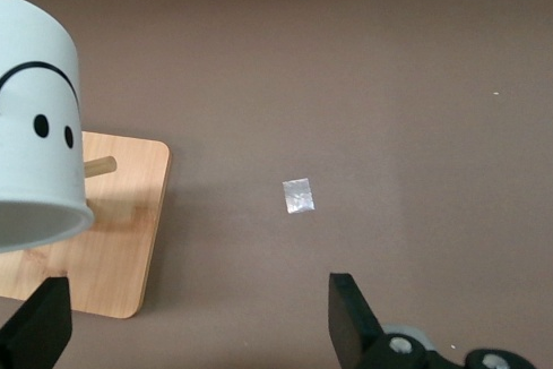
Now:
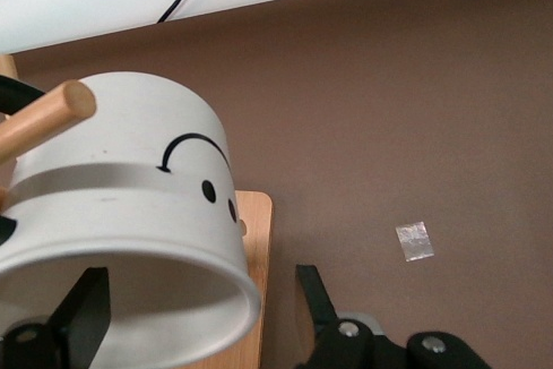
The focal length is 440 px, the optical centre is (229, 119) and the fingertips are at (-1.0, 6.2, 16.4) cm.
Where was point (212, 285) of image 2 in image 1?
[43, 221]
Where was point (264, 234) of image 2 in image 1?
[157, 182]
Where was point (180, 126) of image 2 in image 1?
[22, 52]
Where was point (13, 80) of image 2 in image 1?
out of view
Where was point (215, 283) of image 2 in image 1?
[45, 219]
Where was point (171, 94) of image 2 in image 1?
[12, 14]
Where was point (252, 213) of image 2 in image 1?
[149, 161]
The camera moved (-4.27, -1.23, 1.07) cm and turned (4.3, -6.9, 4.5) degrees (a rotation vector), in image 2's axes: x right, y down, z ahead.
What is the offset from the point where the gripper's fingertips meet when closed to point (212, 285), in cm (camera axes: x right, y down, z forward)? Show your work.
In image 1: (43, 221)
Lens distortion: small
With the camera's turn undone = (43, 221) rotated by (-4.3, 6.9, -4.5) degrees = (109, 264)
Parallax in x = 109 - 212 = -103 px
Pixels from centre = 109 - 229 = -120 px
Depth = (focal length * move right - pixels from centre * move ahead) / parallax = (440 * (-4.27) - (-120) * 1.07) / (-103) = (-1878.8 - (-128.4)) / (-103) = -1750.4 / (-103) = 17.0 cm
Right of the camera = (x - centre x) * depth / focal length = (212 - 229) * 17.0 / 440 = -0.7 cm
Down from the camera = (y - centre y) * depth / focal length = (285 - 119) * 17.0 / 440 = 6.4 cm
Offset = (right, down, depth) - fingertips = (-0.7, 6.4, 17.0) - (-1.0, 6.2, 16.4) = (0.3, 0.2, 0.6) cm
Between the fingers? maybe
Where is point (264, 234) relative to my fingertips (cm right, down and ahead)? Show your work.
In image 1: (157, 182)
Lens distortion: small
With the camera's turn undone = (157, 182) rotated by (-4.3, 6.9, -4.5) degrees = (216, 219)
Parallax in x = 216 - 264 = -48 px
Pixels from centre = 216 - 229 = -13 px
Depth = (focal length * move right - pixels from centre * move ahead) / parallax = (440 * (-4.27) - (-13) * 1.07) / (-48) = (-1878.8 - (-13.91)) / (-48) = -1864.89 / (-48) = 38.9 cm
Right of the camera = (x - centre x) * depth / focal length = (264 - 229) * 38.9 / 440 = 3.1 cm
Down from the camera = (y - centre y) * depth / focal length = (234 - 119) * 38.9 / 440 = 10.2 cm
Offset = (right, down, depth) - fingertips = (3.1, 10.2, 38.9) - (-1.0, 6.2, 16.4) = (4.1, 4.0, 22.5) cm
Between the fingers? no
